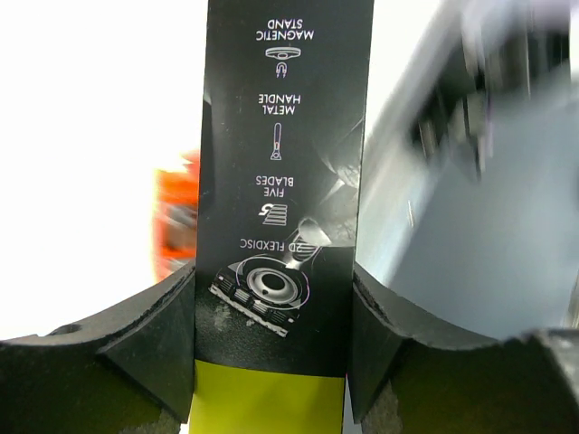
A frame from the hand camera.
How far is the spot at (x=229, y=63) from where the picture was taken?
119 millimetres
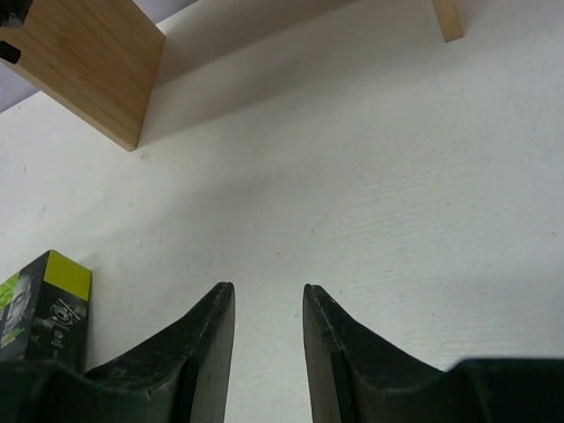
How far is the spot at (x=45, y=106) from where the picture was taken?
759 millimetres
